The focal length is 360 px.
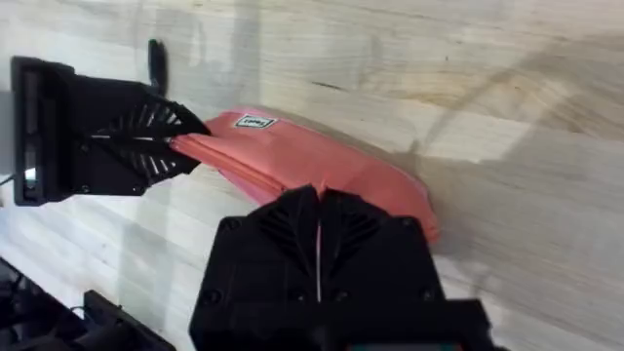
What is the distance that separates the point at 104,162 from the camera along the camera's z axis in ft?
0.869

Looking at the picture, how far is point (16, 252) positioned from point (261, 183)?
27.84 inches

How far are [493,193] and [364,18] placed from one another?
0.172 m

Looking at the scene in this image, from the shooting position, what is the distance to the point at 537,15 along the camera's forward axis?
23.7cm

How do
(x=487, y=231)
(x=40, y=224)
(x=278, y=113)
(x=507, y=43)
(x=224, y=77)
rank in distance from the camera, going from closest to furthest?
(x=507, y=43)
(x=487, y=231)
(x=278, y=113)
(x=224, y=77)
(x=40, y=224)

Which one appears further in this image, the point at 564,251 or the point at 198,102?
the point at 198,102

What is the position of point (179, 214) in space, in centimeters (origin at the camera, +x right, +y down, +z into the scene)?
(-16.8, 5.5, 44.1)

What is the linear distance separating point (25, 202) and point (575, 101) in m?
0.378

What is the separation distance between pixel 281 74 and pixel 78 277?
1.670ft

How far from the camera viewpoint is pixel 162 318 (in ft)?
1.614

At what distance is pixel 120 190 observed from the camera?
0.895 feet

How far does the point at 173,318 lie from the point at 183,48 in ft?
1.144

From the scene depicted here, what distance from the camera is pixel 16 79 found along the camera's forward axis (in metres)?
0.235

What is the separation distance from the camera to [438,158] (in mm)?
282

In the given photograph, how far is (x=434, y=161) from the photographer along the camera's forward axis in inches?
11.16

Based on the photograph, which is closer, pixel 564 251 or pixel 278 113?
pixel 564 251

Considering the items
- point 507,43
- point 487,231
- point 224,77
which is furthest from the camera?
point 224,77

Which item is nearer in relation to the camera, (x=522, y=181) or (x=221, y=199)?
(x=522, y=181)

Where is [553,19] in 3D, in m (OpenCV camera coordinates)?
(0.155, -0.099, 0.233)

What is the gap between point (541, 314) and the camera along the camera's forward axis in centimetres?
26.3

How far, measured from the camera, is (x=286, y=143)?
0.905ft

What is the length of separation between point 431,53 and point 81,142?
26.8 cm

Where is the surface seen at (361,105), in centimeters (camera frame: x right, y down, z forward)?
(3.8, -5.6, 30.6)
